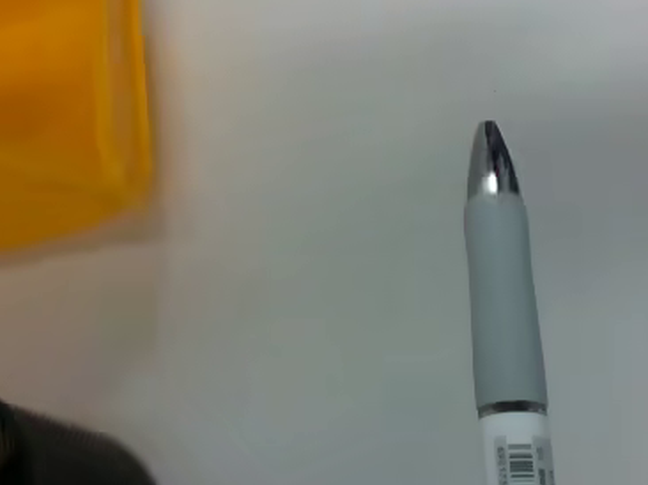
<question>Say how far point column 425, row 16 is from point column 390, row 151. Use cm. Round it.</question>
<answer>6 cm.</answer>
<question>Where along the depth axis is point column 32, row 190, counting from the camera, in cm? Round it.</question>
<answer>37 cm.</answer>
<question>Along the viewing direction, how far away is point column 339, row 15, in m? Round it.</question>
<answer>0.47 m.</answer>
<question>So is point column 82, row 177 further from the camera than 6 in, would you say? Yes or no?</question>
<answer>Yes.</answer>
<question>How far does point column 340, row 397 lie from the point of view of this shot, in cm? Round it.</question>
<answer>40 cm.</answer>
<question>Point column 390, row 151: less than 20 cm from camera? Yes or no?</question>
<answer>No.</answer>
